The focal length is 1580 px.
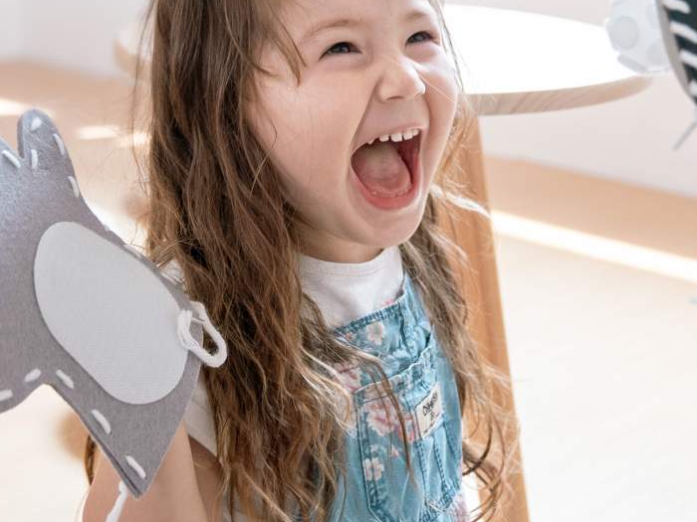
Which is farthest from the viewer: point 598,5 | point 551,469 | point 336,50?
point 598,5

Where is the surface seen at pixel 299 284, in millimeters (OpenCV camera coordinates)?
(-25, 12, 802)

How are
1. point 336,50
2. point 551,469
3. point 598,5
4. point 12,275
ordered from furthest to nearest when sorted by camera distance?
1. point 598,5
2. point 551,469
3. point 336,50
4. point 12,275

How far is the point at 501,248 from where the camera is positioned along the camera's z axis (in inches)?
87.6

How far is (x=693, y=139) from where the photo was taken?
2.37 meters

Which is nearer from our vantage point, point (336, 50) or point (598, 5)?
point (336, 50)

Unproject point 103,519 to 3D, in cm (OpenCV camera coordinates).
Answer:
(-11, 12, 71)

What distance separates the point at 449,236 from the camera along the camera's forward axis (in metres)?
1.01

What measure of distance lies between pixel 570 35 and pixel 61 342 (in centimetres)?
64

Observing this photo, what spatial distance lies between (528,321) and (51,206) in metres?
1.37

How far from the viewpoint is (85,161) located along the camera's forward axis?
2.08m

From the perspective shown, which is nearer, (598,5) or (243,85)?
(243,85)

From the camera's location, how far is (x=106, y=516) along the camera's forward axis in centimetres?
71

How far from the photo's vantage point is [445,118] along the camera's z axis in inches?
31.6

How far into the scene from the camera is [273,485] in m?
0.78

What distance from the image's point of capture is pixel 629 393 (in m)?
1.74

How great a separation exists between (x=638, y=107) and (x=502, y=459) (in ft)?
4.85

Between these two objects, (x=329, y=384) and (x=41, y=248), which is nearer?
(x=41, y=248)

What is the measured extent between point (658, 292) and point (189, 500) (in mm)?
1425

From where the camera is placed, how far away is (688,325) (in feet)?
6.37

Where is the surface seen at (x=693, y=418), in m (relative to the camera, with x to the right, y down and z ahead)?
(0.37, 0.17, 1.68)

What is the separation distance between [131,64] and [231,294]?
0.29 m

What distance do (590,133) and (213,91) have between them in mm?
1754
